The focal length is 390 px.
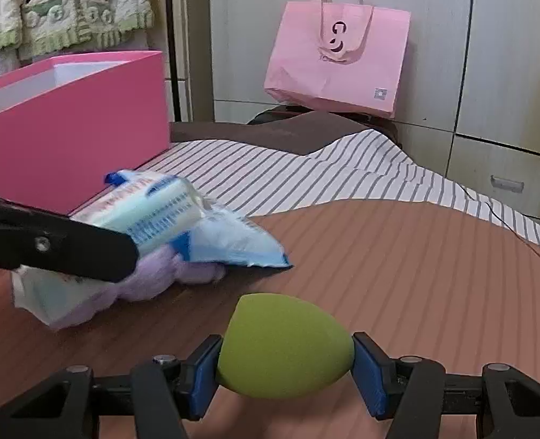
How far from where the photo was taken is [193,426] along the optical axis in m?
0.160

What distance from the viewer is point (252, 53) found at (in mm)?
1049

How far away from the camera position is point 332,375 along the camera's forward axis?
0.123 m

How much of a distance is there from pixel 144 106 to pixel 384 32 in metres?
0.648

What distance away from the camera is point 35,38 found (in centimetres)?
88.9

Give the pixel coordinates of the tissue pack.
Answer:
(227,240)

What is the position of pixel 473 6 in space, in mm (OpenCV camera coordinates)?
(475, -521, 766)

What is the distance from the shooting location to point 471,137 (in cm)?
93.1

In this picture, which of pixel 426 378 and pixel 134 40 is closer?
pixel 426 378

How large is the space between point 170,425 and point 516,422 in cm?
6.5

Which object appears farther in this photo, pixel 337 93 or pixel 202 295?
pixel 337 93

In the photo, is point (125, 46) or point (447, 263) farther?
point (125, 46)

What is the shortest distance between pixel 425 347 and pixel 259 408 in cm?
9.7

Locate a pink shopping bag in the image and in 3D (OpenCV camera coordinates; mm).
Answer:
(340, 58), at (155, -370, 849)

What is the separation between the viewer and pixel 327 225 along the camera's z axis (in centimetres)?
30.0

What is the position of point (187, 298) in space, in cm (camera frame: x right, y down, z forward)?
(-5.0, 4.7, 23.2)

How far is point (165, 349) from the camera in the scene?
0.653ft

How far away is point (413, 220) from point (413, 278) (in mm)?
75

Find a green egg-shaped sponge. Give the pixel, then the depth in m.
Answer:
(286, 352), 0.120 m

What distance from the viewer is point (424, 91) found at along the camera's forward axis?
3.032 ft
